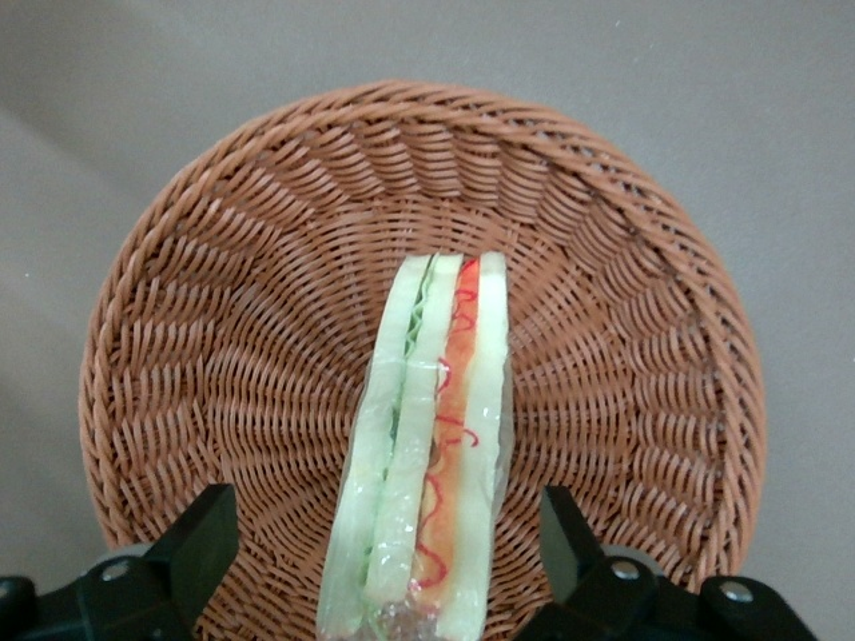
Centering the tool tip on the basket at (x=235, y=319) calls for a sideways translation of 0.087 meters left.
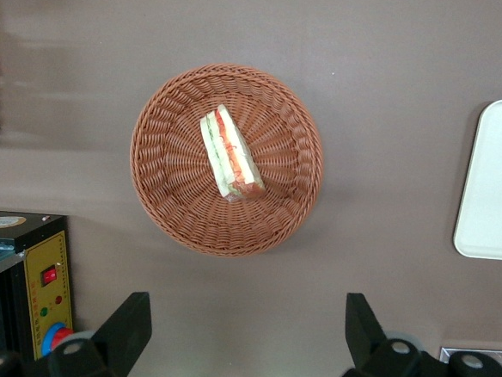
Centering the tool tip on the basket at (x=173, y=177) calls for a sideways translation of 0.155 meters left.
